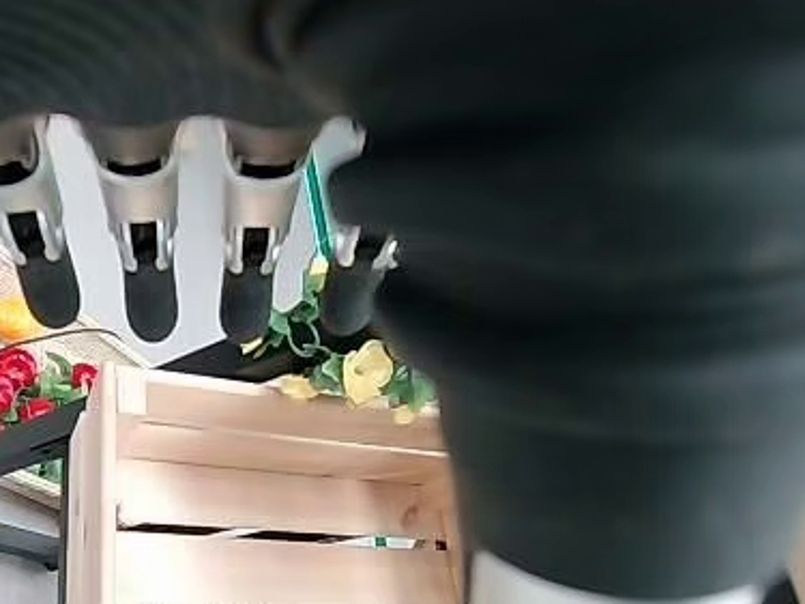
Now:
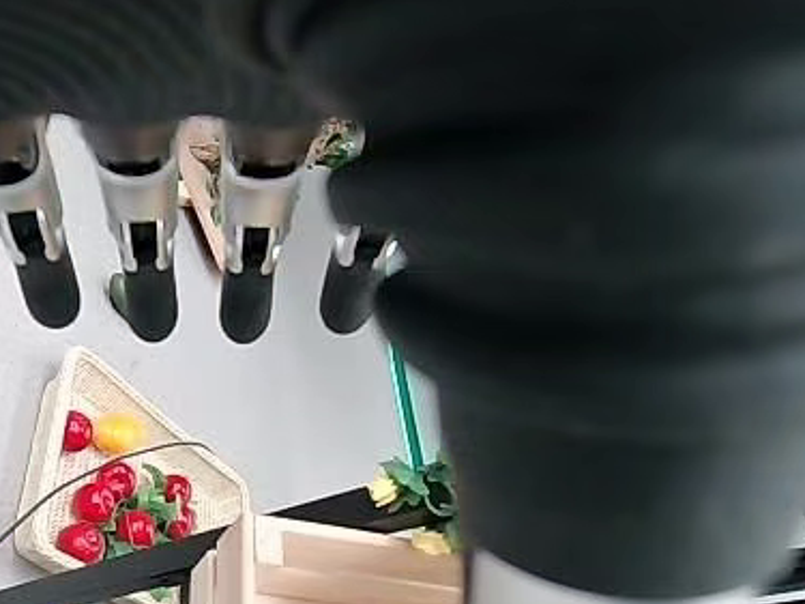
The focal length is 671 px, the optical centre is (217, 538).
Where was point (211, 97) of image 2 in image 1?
on the gripper
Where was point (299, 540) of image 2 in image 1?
[164, 390]
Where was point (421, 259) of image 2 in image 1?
on the gripper
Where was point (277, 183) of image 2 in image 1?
on the gripper
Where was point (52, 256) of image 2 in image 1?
on the gripper
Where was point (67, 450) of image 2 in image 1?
out of view
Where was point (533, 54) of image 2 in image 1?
on the gripper
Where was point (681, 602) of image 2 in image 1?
on the gripper
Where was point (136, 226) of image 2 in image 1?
on the gripper
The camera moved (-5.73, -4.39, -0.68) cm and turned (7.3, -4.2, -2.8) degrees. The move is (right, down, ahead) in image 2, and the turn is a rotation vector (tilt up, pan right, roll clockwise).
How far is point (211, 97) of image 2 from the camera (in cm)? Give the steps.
Match in image 1: it moves with the camera, so can't triangulate
Depth by eye ~ 7.1 cm
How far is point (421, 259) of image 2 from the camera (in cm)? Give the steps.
Match in image 1: it moves with the camera, so can't triangulate
Depth by eye ~ 6.2 cm
